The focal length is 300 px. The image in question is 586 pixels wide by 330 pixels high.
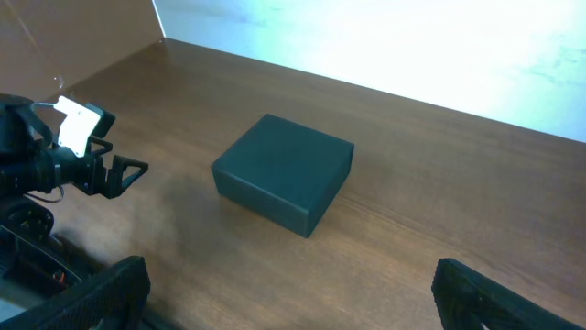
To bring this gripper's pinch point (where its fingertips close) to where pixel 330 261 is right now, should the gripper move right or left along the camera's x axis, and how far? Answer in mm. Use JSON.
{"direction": "right", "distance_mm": 68}

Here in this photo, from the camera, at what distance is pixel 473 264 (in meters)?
0.479

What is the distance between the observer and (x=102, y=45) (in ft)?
3.160

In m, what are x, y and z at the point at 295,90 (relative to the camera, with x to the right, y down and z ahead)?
(0.014, -0.213, 0.860)

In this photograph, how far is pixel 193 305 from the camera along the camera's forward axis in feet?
1.476

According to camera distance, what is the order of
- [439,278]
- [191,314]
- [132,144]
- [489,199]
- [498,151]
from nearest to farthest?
[439,278] < [191,314] < [489,199] < [498,151] < [132,144]

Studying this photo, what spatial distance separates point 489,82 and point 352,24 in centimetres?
35.7

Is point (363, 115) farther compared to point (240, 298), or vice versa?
point (363, 115)

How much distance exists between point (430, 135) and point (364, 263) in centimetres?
38.2

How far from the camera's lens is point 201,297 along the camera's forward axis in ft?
1.503

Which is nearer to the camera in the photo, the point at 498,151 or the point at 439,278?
the point at 439,278

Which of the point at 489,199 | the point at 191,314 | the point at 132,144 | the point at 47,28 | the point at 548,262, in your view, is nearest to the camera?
the point at 191,314

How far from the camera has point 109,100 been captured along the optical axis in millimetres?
855

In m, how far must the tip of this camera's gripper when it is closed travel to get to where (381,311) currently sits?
0.408

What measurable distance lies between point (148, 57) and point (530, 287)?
119.2 cm

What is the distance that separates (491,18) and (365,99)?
31.8 cm

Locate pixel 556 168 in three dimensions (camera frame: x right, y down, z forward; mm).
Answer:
(560, 9, 619)

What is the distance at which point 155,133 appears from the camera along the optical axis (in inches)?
29.18

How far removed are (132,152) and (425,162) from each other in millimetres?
666

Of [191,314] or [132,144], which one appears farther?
[132,144]

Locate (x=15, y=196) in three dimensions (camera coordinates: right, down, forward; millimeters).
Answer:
(-359, 42, 384)

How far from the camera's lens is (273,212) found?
520mm

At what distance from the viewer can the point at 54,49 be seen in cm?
85.5

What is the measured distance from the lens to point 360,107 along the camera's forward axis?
788mm

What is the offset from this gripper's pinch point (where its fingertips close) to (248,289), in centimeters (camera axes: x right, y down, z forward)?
(-6.5, 16.1, 37.0)

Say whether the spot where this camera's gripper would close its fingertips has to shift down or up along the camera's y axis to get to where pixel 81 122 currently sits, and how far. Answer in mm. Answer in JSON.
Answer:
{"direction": "up", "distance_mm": 96}

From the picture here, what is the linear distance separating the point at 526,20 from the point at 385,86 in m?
0.326
